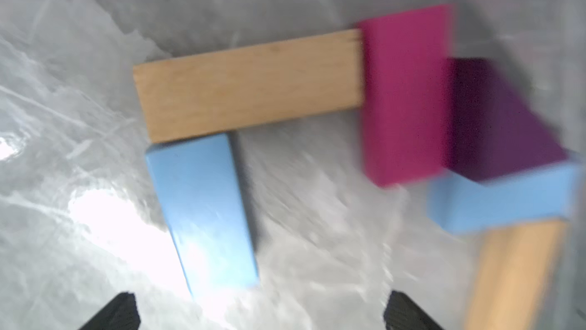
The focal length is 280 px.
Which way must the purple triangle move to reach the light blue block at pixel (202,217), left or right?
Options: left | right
left
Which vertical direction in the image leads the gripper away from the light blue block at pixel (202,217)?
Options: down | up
down
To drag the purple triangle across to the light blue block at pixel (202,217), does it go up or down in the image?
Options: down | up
down
